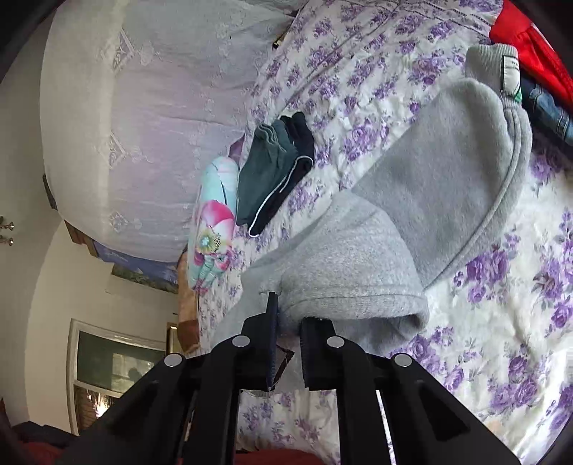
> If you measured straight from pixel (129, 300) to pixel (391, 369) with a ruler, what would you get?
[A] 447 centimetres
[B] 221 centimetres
B
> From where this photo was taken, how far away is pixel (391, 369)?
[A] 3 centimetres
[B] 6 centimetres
B
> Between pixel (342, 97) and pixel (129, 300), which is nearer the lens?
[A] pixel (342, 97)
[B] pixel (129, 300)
A
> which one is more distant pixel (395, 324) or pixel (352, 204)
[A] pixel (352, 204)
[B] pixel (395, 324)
A
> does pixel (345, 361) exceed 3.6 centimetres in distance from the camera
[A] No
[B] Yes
B
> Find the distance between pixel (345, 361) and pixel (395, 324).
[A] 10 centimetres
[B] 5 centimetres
A
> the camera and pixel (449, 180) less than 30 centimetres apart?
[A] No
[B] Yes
B
